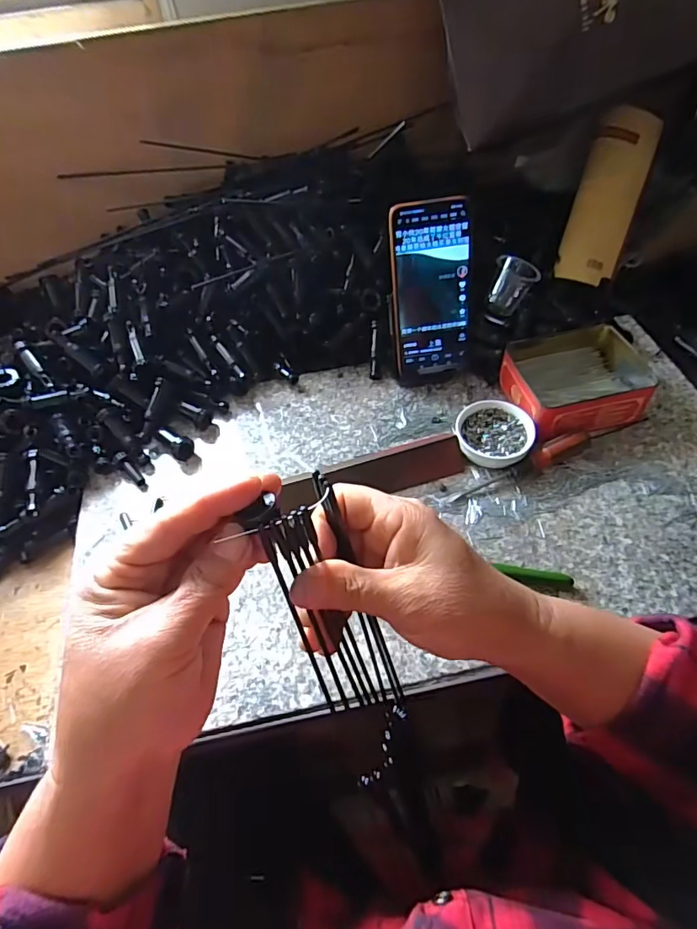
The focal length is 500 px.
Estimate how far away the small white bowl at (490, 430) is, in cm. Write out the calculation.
Edge pixels: (454, 433), (536, 433)
Physical size parallel to the image plane: about 7.9 cm
Apparent size = 536 - 454 = 82 px
Depth = focal length * physical size / apparent size = 500 * 7.9 / 82 = 48.2 cm
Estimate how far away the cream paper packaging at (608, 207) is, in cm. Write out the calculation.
Edge pixels: (637, 107), (578, 282)
Physical size parallel to the image plane: about 22.6 cm
Apparent size = sqrt((637 - 578)^2 + (282 - 107)^2) = 185 px
Depth = focal length * physical size / apparent size = 500 * 22.6 / 185 = 61.1 cm
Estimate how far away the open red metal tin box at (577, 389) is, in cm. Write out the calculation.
Edge pixels: (506, 399), (651, 368)
Physical size parallel to the image plane: about 14.9 cm
Apparent size = sqrt((651 - 506)^2 + (399 - 368)^2) = 148 px
Depth = focal length * physical size / apparent size = 500 * 14.9 / 148 = 50.3 cm
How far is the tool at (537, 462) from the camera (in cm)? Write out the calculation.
Edge pixels: (450, 504), (589, 435)
Physical size parallel to the image plane: about 14.3 cm
Apparent size = sqrt((589 - 450)^2 + (504 - 435)^2) = 155 px
Depth = focal length * physical size / apparent size = 500 * 14.3 / 155 = 46.1 cm
